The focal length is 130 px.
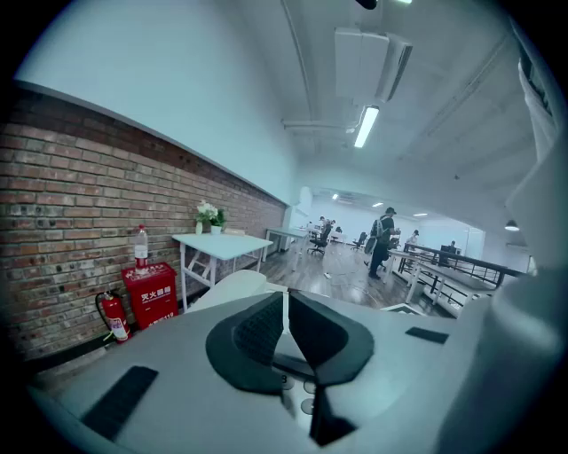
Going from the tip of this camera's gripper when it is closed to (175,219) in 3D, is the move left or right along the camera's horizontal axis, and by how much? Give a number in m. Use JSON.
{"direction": "left", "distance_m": 0.903}

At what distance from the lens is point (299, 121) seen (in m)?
2.028

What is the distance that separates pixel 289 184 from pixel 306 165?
886mm

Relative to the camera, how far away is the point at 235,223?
1.756 metres

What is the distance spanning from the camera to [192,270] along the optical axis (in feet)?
3.804

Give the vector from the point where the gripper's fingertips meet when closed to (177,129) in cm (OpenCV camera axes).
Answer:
(-72.5, -71.3, 53.0)

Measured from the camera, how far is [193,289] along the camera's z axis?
119.3 centimetres

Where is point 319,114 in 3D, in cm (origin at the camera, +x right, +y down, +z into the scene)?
(70.1, -218.8, 212.5)

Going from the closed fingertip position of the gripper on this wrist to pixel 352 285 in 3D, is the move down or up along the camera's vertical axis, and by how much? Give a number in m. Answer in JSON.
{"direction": "down", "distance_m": 1.118}

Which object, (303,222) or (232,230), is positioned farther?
(303,222)

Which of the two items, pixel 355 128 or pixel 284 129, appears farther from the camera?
pixel 284 129

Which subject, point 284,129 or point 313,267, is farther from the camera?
point 313,267

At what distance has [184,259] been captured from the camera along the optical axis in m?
0.919

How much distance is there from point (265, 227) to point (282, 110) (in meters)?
2.324

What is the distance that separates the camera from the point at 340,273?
2.883m

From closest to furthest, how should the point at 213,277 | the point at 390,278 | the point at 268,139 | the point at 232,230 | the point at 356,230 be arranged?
the point at 213,277
the point at 232,230
the point at 268,139
the point at 390,278
the point at 356,230

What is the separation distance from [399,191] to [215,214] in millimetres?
4322

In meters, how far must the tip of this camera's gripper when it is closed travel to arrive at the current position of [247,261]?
2.308

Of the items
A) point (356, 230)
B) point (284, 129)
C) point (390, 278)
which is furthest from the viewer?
point (356, 230)

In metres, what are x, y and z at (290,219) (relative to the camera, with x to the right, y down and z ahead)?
(0.190, -0.198, 3.858)

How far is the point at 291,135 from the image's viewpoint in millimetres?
2722

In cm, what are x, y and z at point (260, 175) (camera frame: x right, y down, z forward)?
(-34.6, -75.2, 187.2)

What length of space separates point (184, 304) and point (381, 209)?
6.263 metres

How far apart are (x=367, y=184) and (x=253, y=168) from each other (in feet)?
10.207

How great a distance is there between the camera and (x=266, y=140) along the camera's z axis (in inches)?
70.89

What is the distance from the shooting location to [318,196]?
528.4cm

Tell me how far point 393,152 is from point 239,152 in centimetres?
369.5
